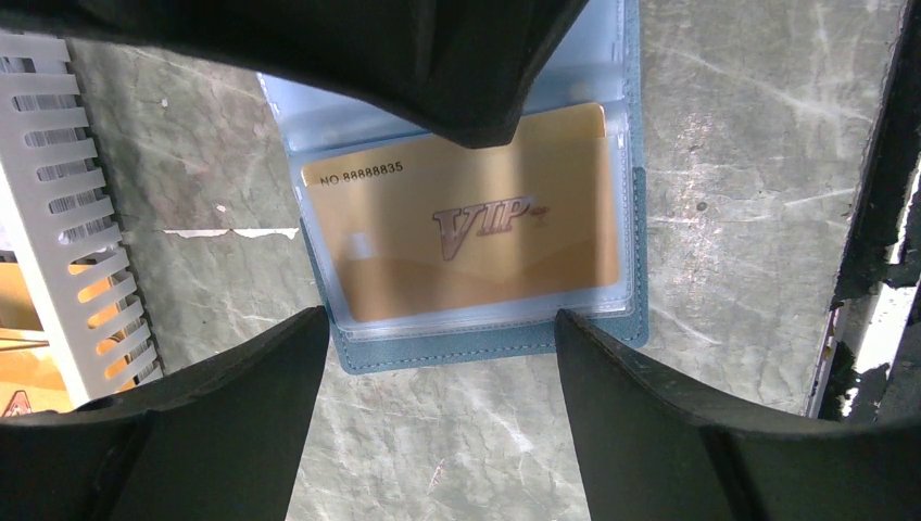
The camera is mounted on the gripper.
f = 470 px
the yellow-gold card side-to-side offset relative to the gripper - 0.3 inches right
the white slatted basket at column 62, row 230 side-to-side offset relative to the gripper - 4.4 inches left
axial distance tip to the yellow-gold card - 0.5 inches
end effector to the white slatted basket axial - 0.5 inches
